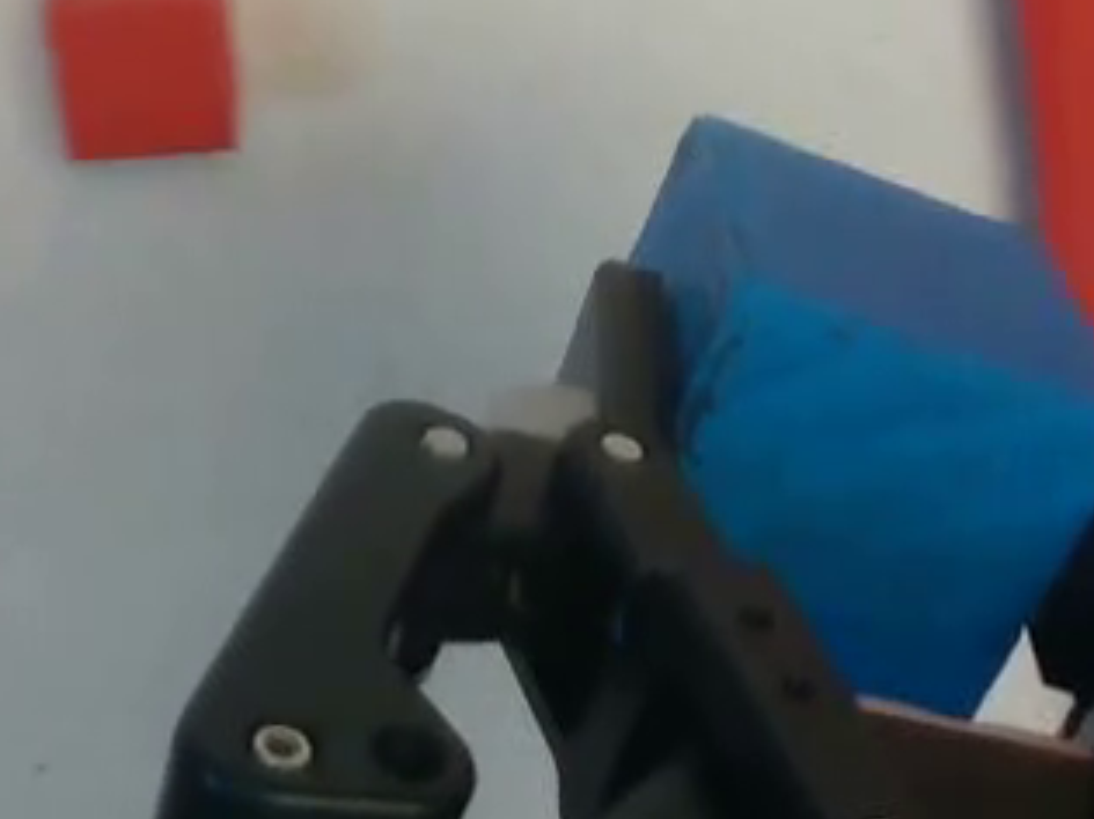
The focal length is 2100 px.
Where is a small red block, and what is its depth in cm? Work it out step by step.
Pixel: (133, 8)
Opposite edges: (55, 55), (232, 42)
Size in the image = √((232 − 55)² + (55 − 42)²) = 177 px
Real size ≈ 3.0 cm
Depth = focal length × real size / size in the image = 2100 × 3.0 / 177 = 35.6 cm
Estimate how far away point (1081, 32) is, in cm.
40.0
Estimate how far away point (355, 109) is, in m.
0.398
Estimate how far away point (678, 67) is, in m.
0.400
